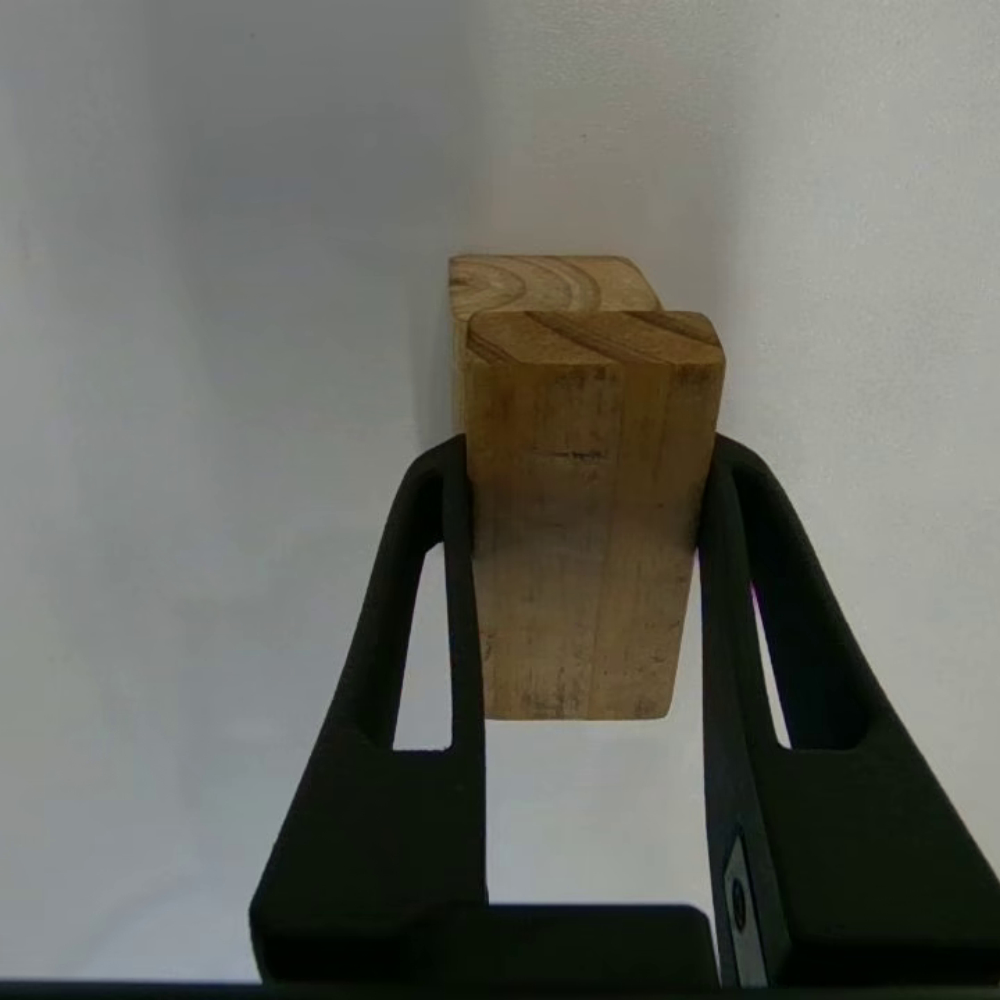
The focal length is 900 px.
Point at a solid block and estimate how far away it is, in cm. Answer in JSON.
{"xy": [582, 554], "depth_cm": 12.4}
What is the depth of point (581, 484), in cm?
11.7
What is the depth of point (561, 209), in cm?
13.8
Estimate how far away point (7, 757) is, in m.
0.19
